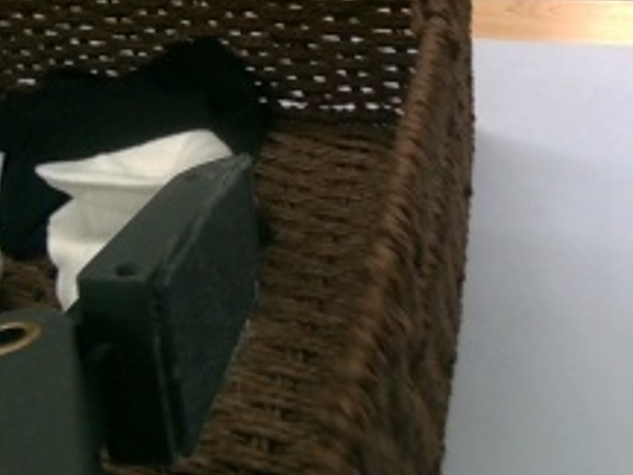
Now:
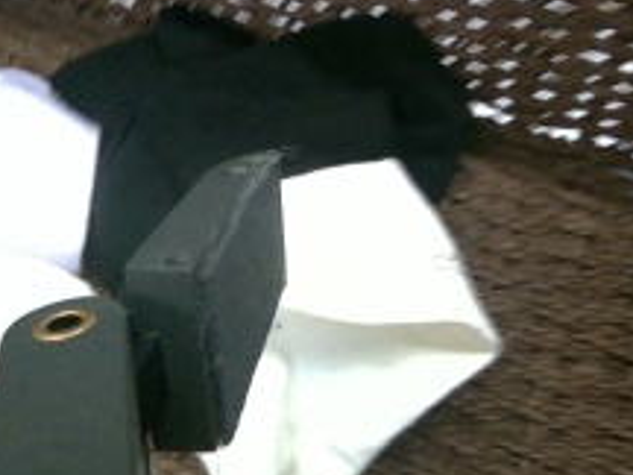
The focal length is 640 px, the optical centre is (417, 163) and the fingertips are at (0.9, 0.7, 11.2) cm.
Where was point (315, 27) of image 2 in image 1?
[154, 61]
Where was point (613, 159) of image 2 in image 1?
[379, 117]
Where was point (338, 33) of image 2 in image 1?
[168, 60]
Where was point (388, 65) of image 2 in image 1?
[202, 74]
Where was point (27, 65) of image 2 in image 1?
out of view
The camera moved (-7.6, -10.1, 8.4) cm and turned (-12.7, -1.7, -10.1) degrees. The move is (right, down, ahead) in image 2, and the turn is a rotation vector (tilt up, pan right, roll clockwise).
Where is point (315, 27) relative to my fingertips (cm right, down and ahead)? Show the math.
In image 1: (154, 61)
Lens distortion: small
Without the rotation = (154, 61) rotated by (12.7, 1.7, 10.1) degrees = (194, -137)
Disparity in y = -137 − 27 = -164 px
Pixels from centre = -137 − 163 = -300 px
Depth = (focal length × move down − pixels from centre × move ahead) ÷ disparity = (640 × (-10.1) − (-300) × 8.4) ÷ (-164) = (-6464 − (-2520)) ÷ (-164) = -3944 ÷ (-164) = 24.0 cm
Right of the camera = (x − centre x) × depth ÷ focal length = (315 − 417) × 24.0 ÷ 640 = -3.8 cm
Down from the camera = (y − centre y) × depth ÷ focal length = (27 − 163) × 24.0 ÷ 640 = -5.1 cm
From the fingertips = (right, down, depth) − fingertips = (-3.8, -5.1, 24.0) − (0.9, 0.7, 11.2) = (-4.7, -5.8, 12.8) cm
Between the fingers? no
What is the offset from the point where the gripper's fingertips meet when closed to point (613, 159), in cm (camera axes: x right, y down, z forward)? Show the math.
In image 1: (379, 117)
Lens distortion: small
Without the rotation = (379, 117) rotated by (12.7, 1.7, 10.1) degrees = (419, -34)
Disparity in x = 419 − 613 = -194 px
Pixels from centre = 419 − 417 = 2 px
Depth = (focal length × move right − pixels from centre × move ahead) ÷ disparity = (640 × (-7.6) − 2 × 8.4) ÷ (-194) = (-4864 − 16.8) ÷ (-194) = -4880.8 ÷ (-194) = 25.2 cm
Right of the camera = (x − centre x) × depth ÷ focal length = (613 − 417) × 25.2 ÷ 640 = 7.7 cm
Down from the camera = (y − centre y) × depth ÷ focal length = (159 − 163) × 25.2 ÷ 640 = -0.2 cm
From the fingertips = (right, down, depth) − fingertips = (7.7, -0.2, 25.2) − (0.9, 0.7, 11.2) = (6.8, -0.9, 14.0) cm
Between the fingers? no
